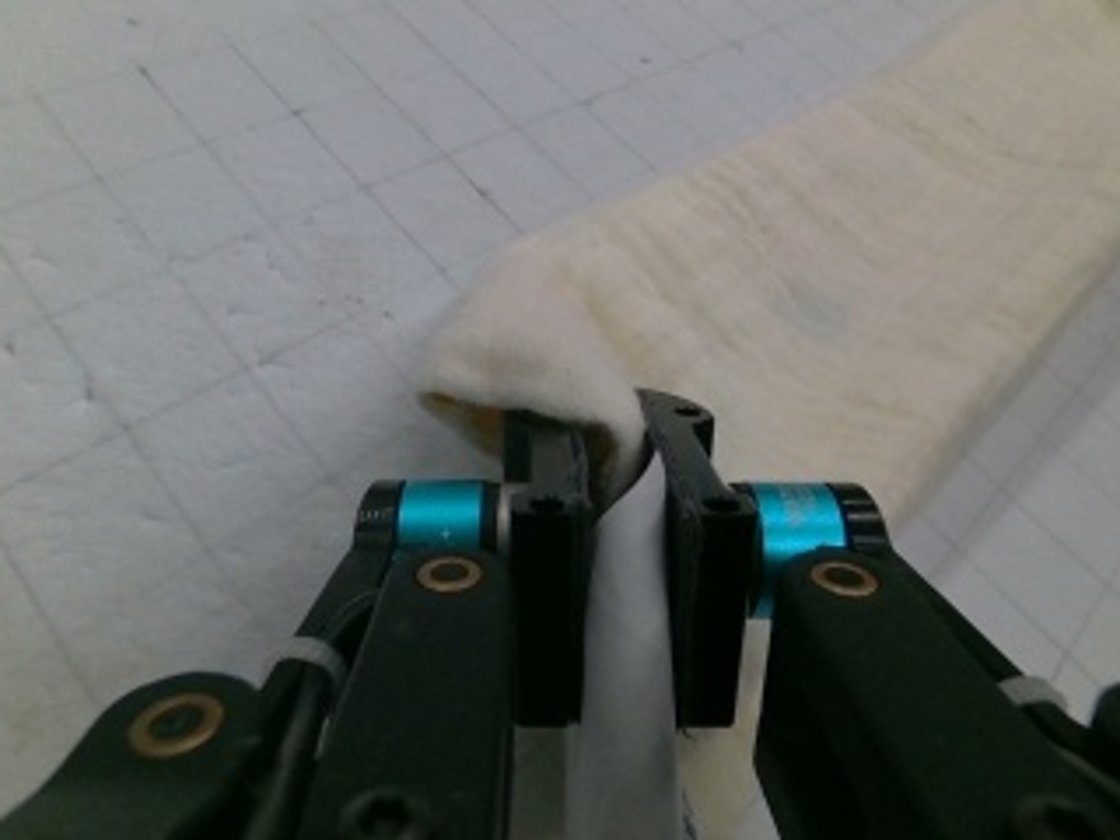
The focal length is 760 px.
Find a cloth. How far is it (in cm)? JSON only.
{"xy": [834, 285], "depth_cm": 15.3}
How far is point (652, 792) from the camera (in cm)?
7.8
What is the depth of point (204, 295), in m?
0.124
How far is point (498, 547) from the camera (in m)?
0.083
